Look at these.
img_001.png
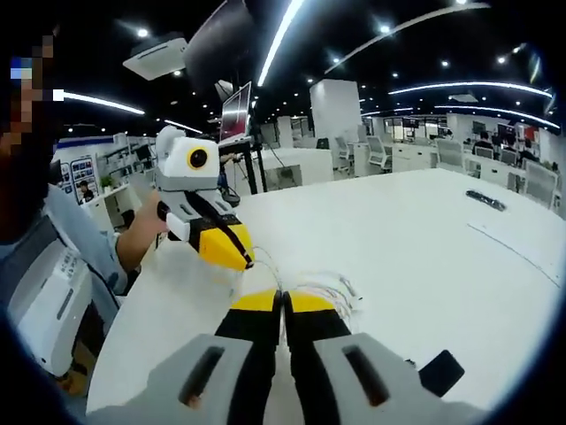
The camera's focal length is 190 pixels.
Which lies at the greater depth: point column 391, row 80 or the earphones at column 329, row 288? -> Point column 391, row 80, by depth.
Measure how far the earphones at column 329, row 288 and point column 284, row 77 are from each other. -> Looks like 523 centimeters.
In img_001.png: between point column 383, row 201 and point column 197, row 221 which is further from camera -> Point column 383, row 201 is more distant.
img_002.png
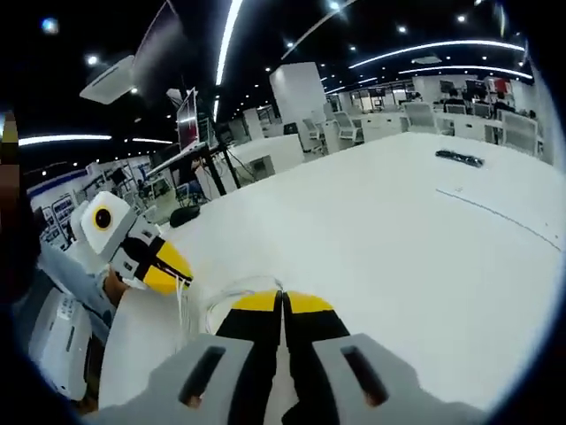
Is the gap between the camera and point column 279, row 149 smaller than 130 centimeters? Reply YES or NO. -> NO
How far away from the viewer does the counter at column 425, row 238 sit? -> Roughly 17 centimeters from the viewpoint.
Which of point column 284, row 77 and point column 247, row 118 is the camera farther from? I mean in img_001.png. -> Probably point column 284, row 77.
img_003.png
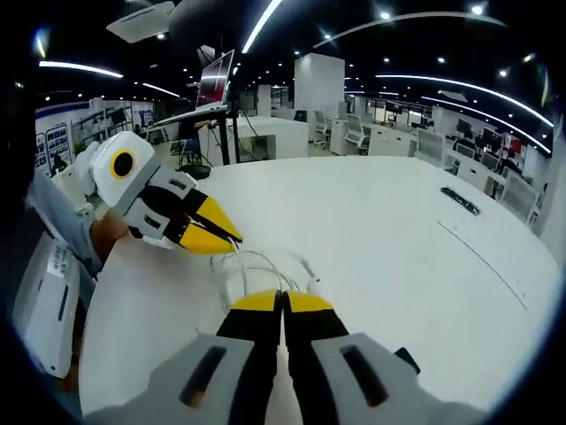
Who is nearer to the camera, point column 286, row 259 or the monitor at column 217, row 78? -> Point column 286, row 259, it seems.
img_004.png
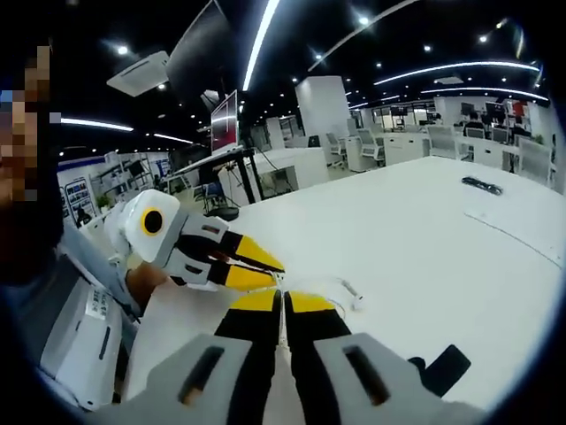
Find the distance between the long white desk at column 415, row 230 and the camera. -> 26 centimeters.
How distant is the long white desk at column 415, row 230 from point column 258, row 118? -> I get 588 centimeters.
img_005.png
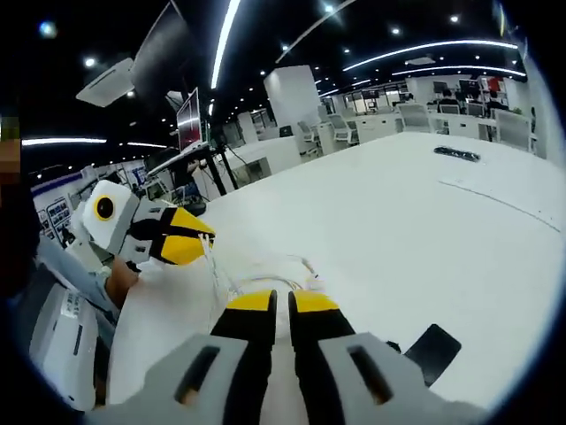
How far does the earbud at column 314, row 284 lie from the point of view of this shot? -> Looks like 17 centimeters.
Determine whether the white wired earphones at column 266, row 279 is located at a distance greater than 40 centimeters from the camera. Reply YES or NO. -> NO
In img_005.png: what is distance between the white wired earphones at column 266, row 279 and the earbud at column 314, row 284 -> Best guess: 5 centimeters.
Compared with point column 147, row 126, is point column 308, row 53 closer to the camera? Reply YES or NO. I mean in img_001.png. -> YES
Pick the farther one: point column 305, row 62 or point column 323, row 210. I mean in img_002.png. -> Point column 305, row 62 sits farther back.
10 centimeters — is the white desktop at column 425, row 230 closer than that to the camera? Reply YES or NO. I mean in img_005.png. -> NO
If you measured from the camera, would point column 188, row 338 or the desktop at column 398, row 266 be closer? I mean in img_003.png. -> Point column 188, row 338 is nearer the lens.
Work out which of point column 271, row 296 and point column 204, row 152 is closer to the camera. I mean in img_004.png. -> point column 271, row 296
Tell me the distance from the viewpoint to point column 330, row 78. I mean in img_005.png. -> Estimated at 475 centimeters.
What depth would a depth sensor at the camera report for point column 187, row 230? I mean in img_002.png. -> Roughly 41 centimeters.
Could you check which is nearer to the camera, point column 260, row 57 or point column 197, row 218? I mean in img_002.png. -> Point column 197, row 218, it seems.
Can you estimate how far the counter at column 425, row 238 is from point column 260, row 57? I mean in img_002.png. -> Straight line: 482 centimeters.
